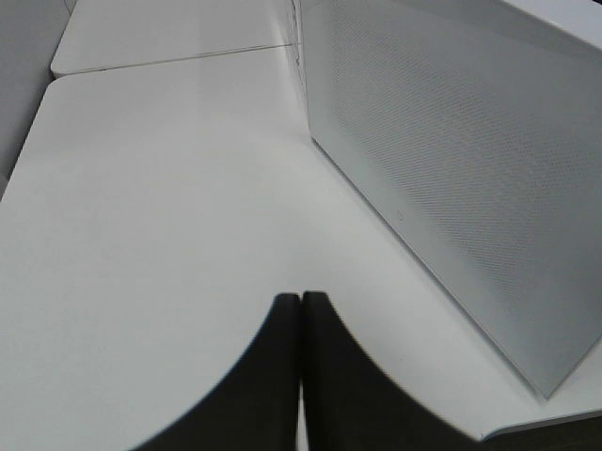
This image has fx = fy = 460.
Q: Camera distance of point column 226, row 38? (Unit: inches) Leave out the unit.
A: 29.2
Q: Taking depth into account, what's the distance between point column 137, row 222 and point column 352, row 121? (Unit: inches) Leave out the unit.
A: 9.7
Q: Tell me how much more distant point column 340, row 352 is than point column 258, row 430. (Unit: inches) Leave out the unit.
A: 1.0
